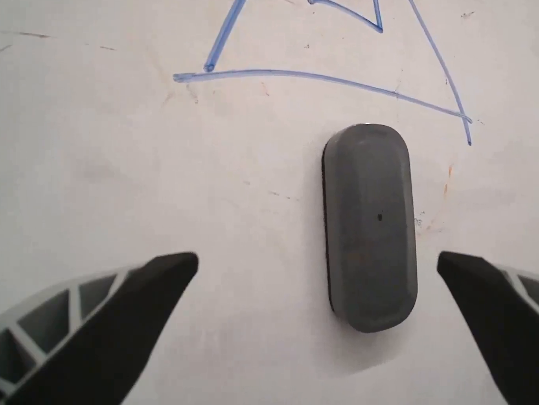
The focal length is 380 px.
* **depth of the eraser:** 222 mm
* **longest side of the eraser:** 123 mm
